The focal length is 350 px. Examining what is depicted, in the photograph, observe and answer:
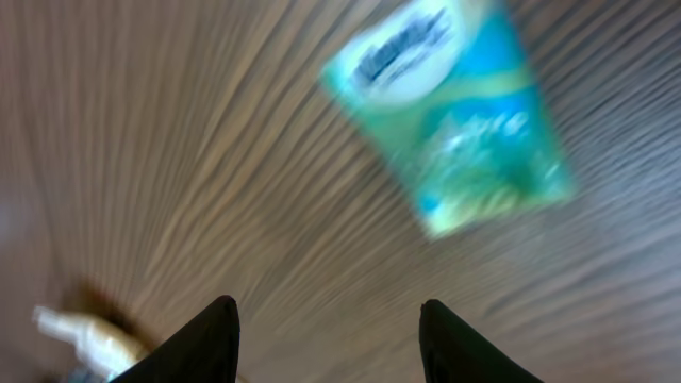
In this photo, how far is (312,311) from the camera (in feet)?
0.762

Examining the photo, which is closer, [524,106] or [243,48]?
[524,106]

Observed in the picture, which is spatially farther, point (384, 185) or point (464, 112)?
point (384, 185)

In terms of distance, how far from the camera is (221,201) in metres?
0.203

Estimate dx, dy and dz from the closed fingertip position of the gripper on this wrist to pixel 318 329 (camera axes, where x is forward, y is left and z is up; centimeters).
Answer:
(14.6, 1.3, -6.3)

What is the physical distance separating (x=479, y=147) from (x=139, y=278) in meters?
0.303

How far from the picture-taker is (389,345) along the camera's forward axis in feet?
0.728

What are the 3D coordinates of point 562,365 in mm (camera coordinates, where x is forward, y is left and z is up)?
(179, -118, -92)

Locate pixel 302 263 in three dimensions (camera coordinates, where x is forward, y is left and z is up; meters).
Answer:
(0.208, 0.021, -0.044)

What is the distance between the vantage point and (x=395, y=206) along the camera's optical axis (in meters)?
0.161

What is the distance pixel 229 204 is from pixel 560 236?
0.546 feet

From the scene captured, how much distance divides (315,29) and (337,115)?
0.034m

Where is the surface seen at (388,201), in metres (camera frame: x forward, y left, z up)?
(0.161, -0.024, -0.005)

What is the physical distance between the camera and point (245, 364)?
0.319m

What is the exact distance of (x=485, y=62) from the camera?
0.294 feet

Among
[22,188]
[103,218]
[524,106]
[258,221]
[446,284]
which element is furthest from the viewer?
[22,188]

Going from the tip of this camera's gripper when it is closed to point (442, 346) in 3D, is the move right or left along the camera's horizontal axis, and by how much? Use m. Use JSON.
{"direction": "right", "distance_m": 0.023}

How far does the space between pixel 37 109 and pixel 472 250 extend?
0.892ft

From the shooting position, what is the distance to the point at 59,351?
0.543 m

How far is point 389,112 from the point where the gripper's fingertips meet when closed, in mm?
62

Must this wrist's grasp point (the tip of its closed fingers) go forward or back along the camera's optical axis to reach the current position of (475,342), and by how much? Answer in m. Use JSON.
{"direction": "back", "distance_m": 0.027}

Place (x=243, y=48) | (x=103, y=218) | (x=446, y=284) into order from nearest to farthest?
(x=243, y=48)
(x=446, y=284)
(x=103, y=218)

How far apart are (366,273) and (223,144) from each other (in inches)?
4.08

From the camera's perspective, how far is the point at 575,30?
10.2 cm

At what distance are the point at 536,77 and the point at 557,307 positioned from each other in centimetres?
11.0

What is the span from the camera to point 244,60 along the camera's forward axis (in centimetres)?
14.7
